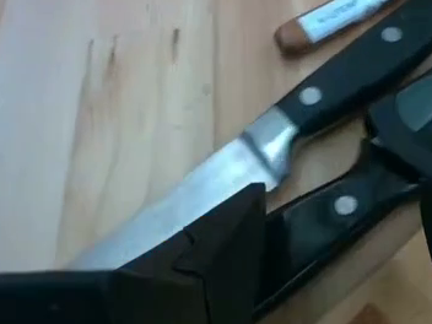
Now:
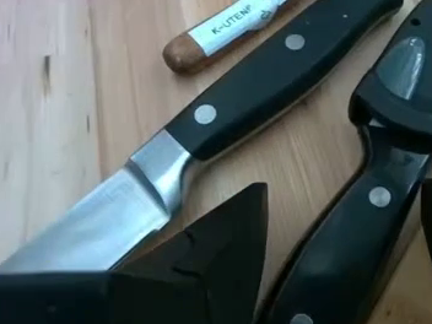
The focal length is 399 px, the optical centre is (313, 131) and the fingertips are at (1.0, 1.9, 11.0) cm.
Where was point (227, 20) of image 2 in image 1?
[333, 12]
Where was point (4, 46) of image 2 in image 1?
[143, 16]
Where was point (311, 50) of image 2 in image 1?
[406, 43]
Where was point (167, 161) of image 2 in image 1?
[272, 134]
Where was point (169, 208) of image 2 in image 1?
[277, 175]
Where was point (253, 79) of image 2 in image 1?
[353, 67]
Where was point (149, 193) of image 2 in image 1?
[259, 161]
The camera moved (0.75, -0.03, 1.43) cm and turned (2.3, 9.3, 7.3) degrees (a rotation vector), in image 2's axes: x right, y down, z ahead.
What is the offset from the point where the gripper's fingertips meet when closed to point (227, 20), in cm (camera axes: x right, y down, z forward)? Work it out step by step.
Match in image 1: (333, 12)
Lens distortion: small
Without the rotation = (333, 12) rotated by (-2.3, -9.3, -7.3) degrees = (254, 31)
Shift in x = 254 - 227 = 27 px
Pixels from centre = 254 - 313 = -59 px
Depth = (focal length * move right - pixels from centre * move ahead) / shift = (399 * 0.75 - (-59) * 1.43) / 27 = (299.25 - (-84.37)) / 27 = 383.62 / 27 = 14.2 cm
Right of the camera = (x - centre x) * depth / focal length = (227 - 313) * 14.2 / 399 = -3.1 cm
Down from the camera = (y - centre y) * depth / focal length = (20 - 131) * 14.2 / 399 = -4.0 cm
From the fingertips = (right, down, depth) - fingertips = (-3.1, -4.0, 14.2) - (1.0, 1.9, 11.0) = (-4.1, -5.9, 3.2) cm
If I closed now, would that point be between the fingertips? no
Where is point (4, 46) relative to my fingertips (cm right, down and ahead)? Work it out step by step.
Match in image 1: (143, 16)
Lens distortion: small
Without the rotation = (143, 16) rotated by (-2.3, -9.3, -7.3) degrees = (49, 52)
Shift in x = 49 - 4 = 45 px
Pixels from centre = 49 - 313 = -264 px
Depth = (focal length * move right - pixels from centre * move ahead) / shift = (399 * 0.75 - (-264) * 1.43) / 45 = (299.25 - (-377.52)) / 45 = 676.77 / 45 = 15.0 cm
Right of the camera ~ -11.8 cm
Down from the camera ~ -3.3 cm
From the fingertips = (right, down, depth) - fingertips = (-11.8, -3.3, 15.0) - (1.0, 1.9, 11.0) = (-12.8, -5.2, 4.0) cm
If I closed now, would that point be between the fingertips? no
